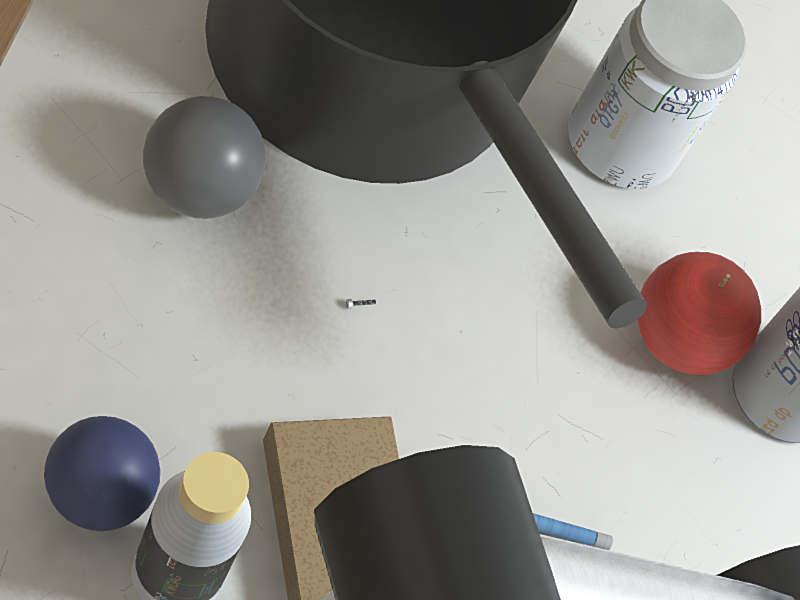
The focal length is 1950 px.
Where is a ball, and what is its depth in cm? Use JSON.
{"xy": [102, 473], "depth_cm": 93.3}
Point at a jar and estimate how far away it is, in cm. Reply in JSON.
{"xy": [656, 89], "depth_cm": 108.4}
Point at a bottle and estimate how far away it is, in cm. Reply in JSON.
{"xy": [194, 531], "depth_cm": 88.8}
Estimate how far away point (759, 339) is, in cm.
108.9
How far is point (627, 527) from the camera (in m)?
1.054
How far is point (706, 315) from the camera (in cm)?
106.4
